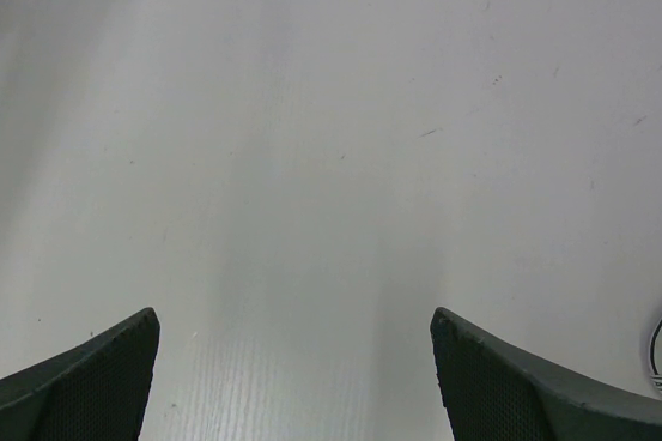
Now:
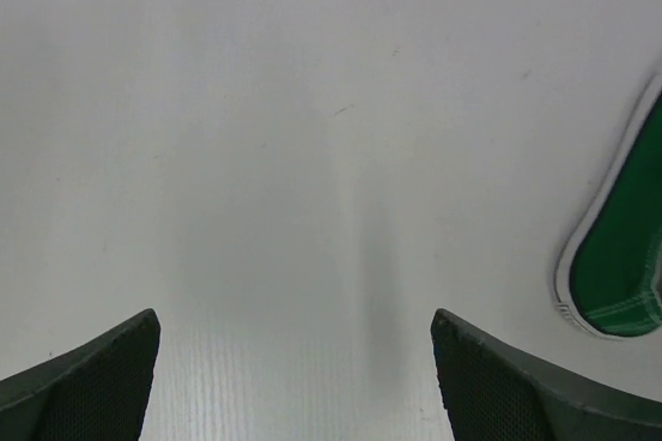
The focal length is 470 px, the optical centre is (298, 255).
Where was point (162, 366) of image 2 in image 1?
[199, 367]
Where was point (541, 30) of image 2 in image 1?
[660, 75]
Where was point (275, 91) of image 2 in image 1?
[361, 106]
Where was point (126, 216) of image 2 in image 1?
[190, 209]
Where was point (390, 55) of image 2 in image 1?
[487, 84]
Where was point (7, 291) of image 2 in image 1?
[62, 265]
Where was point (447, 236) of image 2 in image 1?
[526, 279]
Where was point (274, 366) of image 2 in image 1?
[317, 387]
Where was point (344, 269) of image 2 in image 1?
[407, 296]
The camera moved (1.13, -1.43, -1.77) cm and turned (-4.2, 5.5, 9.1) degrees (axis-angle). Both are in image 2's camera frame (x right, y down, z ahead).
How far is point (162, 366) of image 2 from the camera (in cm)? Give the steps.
In image 1: (199, 367)
Lens distortion: small
With the camera's turn undone = (199, 367) rotated by (4.2, -5.5, -9.1) degrees = (170, 351)
Disparity in y = 351 - 366 = -15 px
Pixels from centre = 351 - 255 = 96 px
Depth = (focal length · move down - pixels from centre · move ahead) / disparity = (470 · (-1.43) - 96 · (-1.77)) / (-15) = (-672.1 - (-169.92)) / (-15) = -502.18 / (-15) = 33.5 cm
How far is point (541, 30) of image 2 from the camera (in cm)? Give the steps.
In image 1: (660, 75)
Lens distortion: small
With the camera's turn undone = (660, 75) rotated by (4.2, -5.5, -9.1) degrees = (570, -3)
Disparity in y = -3 - 30 = -33 px
Pixels from centre = -3 - 255 = -258 px
Depth = (focal length · move down - pixels from centre · move ahead) / disparity = (470 · (-1.43) - (-258) · (-1.77)) / (-33) = (-672.1 - 456.66) / (-33) = -1128.76 / (-33) = 34.2 cm
